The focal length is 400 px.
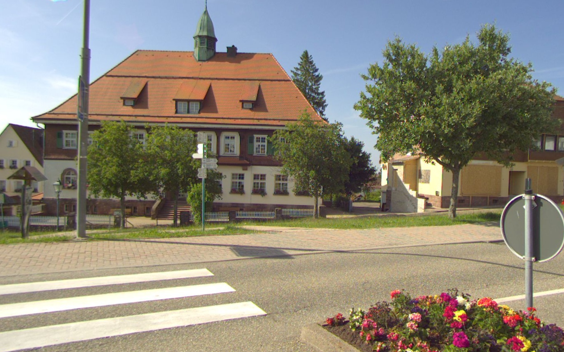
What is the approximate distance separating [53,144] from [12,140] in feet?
85.4

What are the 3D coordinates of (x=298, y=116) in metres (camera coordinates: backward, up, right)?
(-31.97, 4.55, 1.36)

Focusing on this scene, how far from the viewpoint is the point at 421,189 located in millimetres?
39153

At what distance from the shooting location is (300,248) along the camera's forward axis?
8.55m

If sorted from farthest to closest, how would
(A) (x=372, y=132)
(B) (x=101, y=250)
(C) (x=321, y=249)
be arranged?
(A) (x=372, y=132)
(C) (x=321, y=249)
(B) (x=101, y=250)

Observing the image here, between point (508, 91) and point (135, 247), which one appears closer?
point (135, 247)

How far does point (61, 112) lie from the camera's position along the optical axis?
40018mm

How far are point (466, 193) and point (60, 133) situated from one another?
3902cm

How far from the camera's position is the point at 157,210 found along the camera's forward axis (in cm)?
3784

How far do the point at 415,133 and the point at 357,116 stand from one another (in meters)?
3.24

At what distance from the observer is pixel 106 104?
4110 centimetres

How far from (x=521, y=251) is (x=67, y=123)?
43246 millimetres

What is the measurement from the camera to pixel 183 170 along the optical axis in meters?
28.8

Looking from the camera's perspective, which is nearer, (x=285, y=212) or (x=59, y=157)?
(x=285, y=212)

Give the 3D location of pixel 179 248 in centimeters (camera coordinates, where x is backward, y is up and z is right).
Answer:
(-822, -140, -206)

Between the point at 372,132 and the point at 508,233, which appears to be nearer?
the point at 508,233

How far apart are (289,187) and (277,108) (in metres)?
7.66

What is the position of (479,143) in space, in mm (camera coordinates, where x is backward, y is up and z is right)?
(-13352, 1052, 6662)

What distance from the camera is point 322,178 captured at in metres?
31.5

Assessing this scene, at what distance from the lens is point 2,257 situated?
7050 millimetres

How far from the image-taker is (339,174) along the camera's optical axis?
31.3 m

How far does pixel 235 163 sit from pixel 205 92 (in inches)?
332

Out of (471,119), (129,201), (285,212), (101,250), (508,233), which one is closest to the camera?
(508,233)
